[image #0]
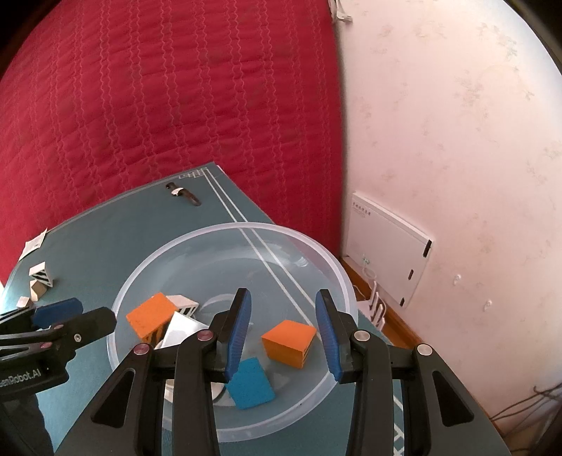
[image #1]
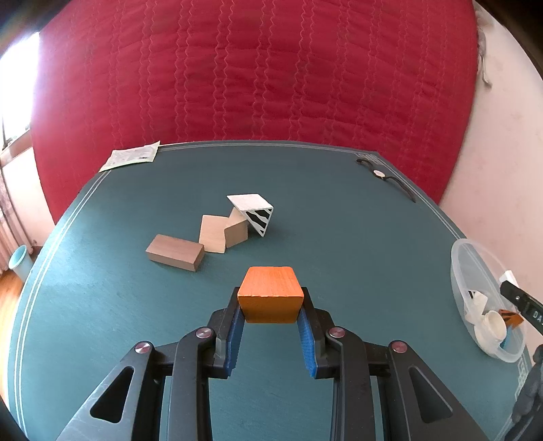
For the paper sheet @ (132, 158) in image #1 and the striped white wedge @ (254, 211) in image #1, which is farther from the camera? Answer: paper sheet
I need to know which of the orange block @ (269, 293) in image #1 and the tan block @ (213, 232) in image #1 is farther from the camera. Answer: tan block
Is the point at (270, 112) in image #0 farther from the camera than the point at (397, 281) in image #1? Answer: yes
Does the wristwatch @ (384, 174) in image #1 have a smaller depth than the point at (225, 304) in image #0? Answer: no
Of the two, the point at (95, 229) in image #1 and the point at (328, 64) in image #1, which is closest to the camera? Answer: point at (95, 229) in image #1
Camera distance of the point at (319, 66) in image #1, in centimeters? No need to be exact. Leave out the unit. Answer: 39
